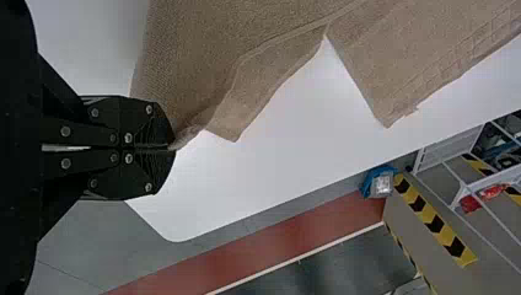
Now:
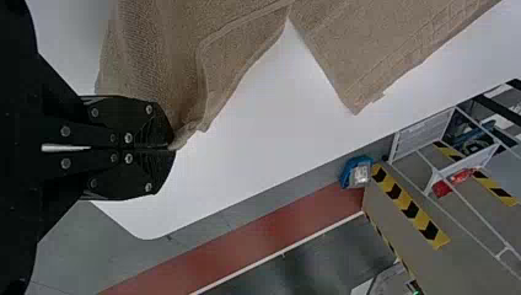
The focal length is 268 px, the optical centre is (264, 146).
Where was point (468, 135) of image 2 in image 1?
[501, 149]
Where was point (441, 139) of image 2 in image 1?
[470, 151]
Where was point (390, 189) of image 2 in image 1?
[413, 201]
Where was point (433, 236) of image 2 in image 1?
[458, 253]
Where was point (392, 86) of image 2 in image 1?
[426, 101]
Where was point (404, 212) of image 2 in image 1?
[428, 225]
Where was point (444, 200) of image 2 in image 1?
[472, 216]
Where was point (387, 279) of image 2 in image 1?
[407, 294]
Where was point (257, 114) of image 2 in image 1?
[289, 126]
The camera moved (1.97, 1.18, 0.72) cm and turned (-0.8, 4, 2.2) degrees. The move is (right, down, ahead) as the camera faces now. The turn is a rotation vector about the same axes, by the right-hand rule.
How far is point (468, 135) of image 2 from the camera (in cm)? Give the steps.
In image 1: (501, 149)
Lens distortion: small
With the camera's turn undone = (501, 149) rotated by (0.8, -4, -2.2) degrees = (469, 137)
Parallax in y = 137 - 135 = 2 px, too small to triangulate
Estimated depth ≈ 243.0 cm
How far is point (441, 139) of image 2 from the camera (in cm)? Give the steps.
In image 1: (470, 151)
Lens distortion: small
With the camera's turn undone = (470, 151) rotated by (0.8, -4, -2.2) degrees = (442, 140)
Parallax in x = 442 - 441 = 1 px, too small to triangulate
Estimated depth ≈ 246.2 cm
